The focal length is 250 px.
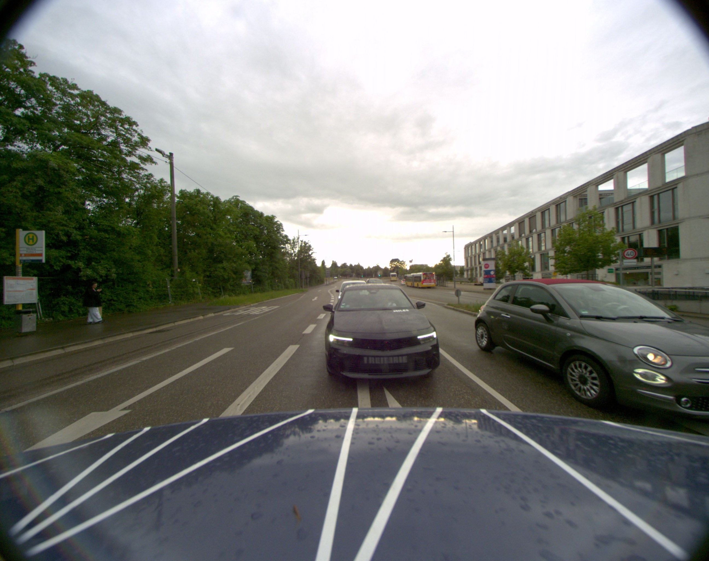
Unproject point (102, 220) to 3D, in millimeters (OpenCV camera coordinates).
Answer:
(-12780, -3152, 12586)

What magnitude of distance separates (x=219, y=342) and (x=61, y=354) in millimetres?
3709

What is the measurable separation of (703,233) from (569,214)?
18179 millimetres

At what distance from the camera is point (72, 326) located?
11.3m

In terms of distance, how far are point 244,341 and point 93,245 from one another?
1326cm

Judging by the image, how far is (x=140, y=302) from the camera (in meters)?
14.7

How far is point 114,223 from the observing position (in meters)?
12.4

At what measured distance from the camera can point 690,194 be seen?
23.8 meters

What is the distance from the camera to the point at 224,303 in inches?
706

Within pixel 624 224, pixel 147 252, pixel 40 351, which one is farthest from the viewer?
pixel 624 224

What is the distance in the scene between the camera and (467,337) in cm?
710

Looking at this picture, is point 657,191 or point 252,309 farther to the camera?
point 657,191

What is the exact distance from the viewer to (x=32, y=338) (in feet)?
27.0

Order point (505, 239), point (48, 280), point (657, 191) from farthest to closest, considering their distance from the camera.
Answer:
point (505, 239) > point (657, 191) > point (48, 280)

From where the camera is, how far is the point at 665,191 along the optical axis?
85.5 ft

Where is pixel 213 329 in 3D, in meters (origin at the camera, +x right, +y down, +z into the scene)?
(-5.67, 1.82, 9.91)

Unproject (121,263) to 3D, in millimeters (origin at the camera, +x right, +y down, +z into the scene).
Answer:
(-13165, -1127, 13964)

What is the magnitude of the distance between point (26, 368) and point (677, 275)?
44.4 m

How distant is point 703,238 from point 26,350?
4483cm

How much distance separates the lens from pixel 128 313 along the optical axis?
13.9 metres

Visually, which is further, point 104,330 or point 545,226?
point 545,226

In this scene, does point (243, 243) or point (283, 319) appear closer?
point (283, 319)

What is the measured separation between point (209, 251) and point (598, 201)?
50.4m
